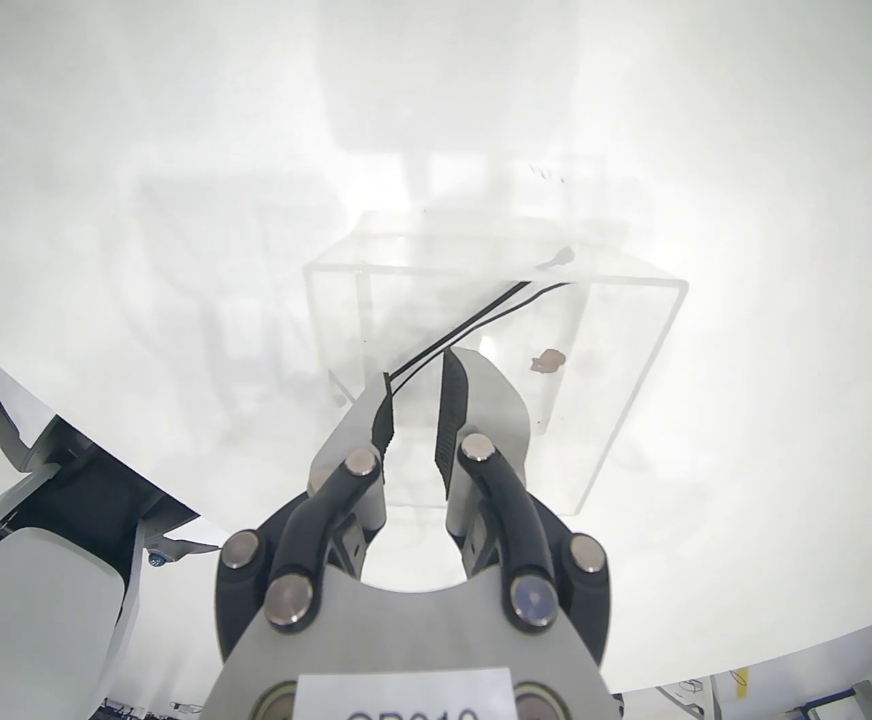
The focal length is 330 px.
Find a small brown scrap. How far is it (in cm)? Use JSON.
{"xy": [546, 363], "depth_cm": 14.2}
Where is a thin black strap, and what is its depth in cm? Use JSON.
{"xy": [498, 303], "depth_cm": 12.5}
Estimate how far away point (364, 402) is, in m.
0.111
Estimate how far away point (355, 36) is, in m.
0.086
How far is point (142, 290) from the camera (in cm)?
13.5
